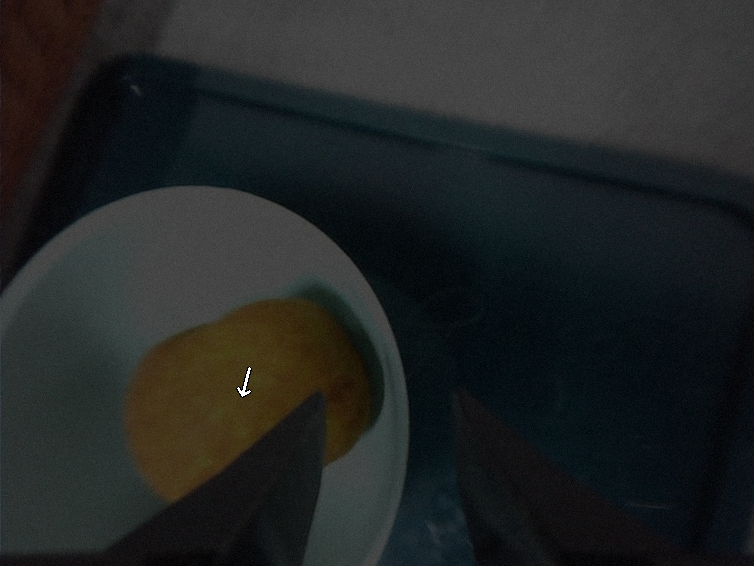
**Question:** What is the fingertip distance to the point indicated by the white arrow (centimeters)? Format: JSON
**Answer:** {"answer_cm": 4.0}

